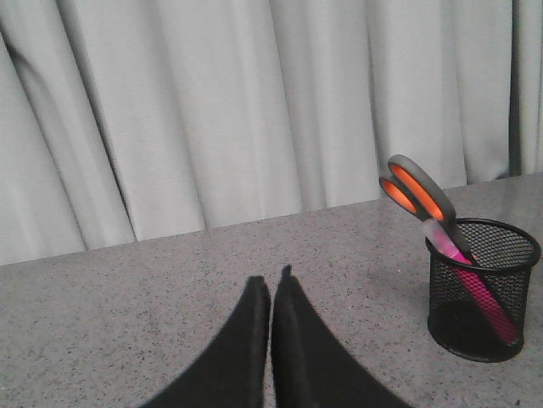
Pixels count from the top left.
Query: Please compare the point at (81, 94) and the point at (502, 107) and say which is nearer to the camera.
Result: the point at (81, 94)
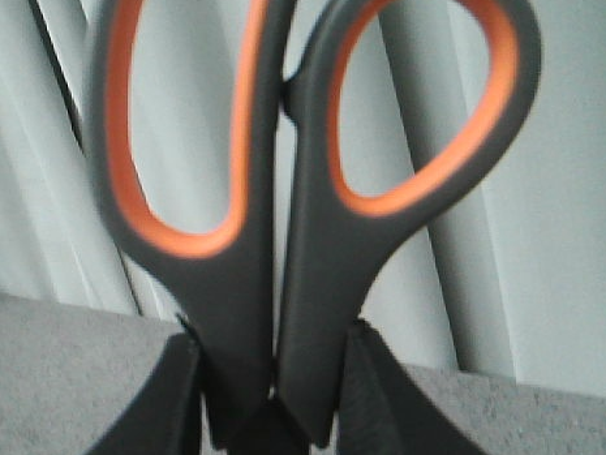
Query: Please compare the point at (304, 82) and the point at (37, 102) and say which is nearer to the camera.
Result: the point at (304, 82)
